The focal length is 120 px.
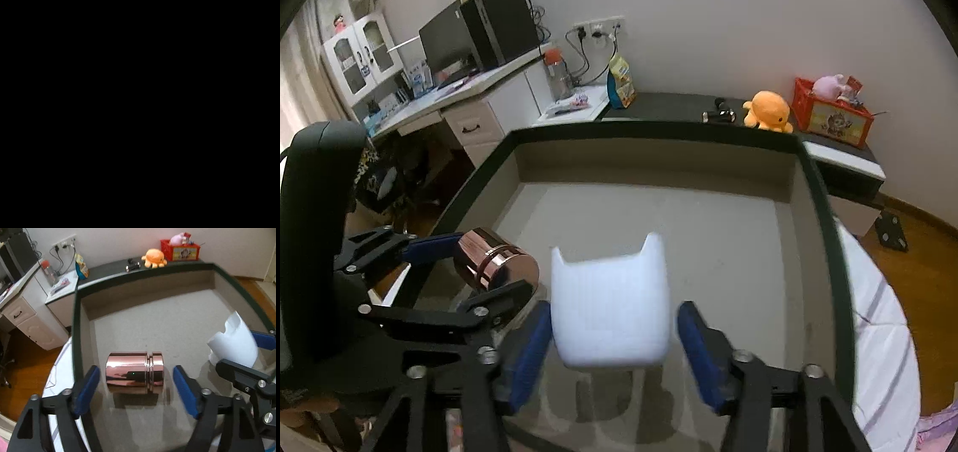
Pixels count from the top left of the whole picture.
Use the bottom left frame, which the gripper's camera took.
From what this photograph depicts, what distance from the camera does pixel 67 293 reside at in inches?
28.85

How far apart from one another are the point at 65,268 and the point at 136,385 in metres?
1.227

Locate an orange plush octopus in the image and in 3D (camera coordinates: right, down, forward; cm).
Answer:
(155, 257), at (13.1, -60.6, 75.2)

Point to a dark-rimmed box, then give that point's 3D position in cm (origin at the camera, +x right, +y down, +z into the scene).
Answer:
[76,331], at (-7.5, -1.0, 13.7)

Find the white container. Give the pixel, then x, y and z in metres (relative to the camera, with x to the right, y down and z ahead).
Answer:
[235,340], at (0.079, 0.002, 0.076)

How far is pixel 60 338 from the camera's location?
3.066 feet

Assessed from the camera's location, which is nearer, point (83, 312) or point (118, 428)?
point (118, 428)

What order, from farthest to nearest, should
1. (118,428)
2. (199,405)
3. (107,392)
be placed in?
1. (107,392)
2. (118,428)
3. (199,405)

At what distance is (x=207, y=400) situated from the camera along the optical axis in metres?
0.063

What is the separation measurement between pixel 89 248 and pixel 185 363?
114.8 cm

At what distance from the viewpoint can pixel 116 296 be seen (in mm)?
190

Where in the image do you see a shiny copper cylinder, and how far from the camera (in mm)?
(134, 371), 104 mm

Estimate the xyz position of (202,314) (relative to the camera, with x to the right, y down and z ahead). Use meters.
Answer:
(0.109, -0.042, 0.184)

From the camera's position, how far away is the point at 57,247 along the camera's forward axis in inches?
25.67

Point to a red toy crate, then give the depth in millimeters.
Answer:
(179, 250), 787 millimeters

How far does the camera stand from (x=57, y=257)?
727 mm

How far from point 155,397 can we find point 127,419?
43 mm

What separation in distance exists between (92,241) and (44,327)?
2.697ft

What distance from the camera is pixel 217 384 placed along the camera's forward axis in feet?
0.422

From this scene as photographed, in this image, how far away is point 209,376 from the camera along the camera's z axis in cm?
13.6

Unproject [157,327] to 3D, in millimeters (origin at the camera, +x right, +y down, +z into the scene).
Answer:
(29, -18, 179)

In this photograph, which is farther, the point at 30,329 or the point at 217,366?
the point at 30,329
